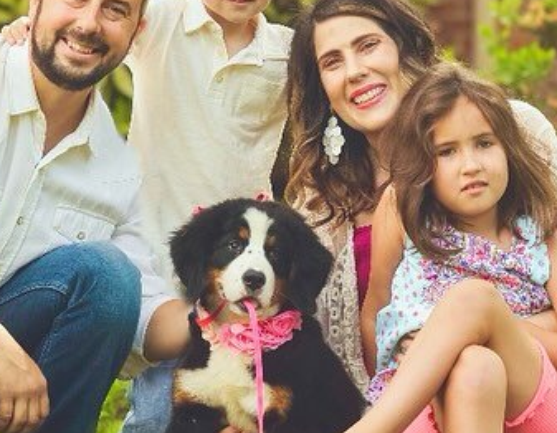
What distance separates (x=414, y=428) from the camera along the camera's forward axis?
14.3 feet

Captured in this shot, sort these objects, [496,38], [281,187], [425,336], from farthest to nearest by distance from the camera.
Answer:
[496,38], [281,187], [425,336]

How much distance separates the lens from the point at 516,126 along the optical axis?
4481 millimetres

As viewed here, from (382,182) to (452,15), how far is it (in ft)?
17.3

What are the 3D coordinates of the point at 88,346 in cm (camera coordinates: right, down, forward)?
(-41, 28, 445)

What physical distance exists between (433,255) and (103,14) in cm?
89

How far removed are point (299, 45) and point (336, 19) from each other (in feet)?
0.50

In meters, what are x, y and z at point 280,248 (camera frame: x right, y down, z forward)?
(0.00, 0.07, 4.46)

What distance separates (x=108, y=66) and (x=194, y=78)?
0.66m

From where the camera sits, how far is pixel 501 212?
4496 millimetres

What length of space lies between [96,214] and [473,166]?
0.90 m

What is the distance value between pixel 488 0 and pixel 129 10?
5.75 meters

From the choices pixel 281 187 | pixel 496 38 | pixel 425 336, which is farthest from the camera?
pixel 496 38

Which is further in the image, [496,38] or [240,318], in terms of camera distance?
[496,38]

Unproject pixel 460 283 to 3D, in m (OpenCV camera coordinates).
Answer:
(0.37, 0.14, 4.19)

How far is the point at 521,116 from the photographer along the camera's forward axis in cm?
464

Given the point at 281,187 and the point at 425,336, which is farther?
the point at 281,187

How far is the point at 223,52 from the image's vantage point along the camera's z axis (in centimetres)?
512

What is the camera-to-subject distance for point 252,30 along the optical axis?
5.23 metres

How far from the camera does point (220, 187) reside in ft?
16.7

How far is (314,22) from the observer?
16.1 feet

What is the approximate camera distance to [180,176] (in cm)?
510
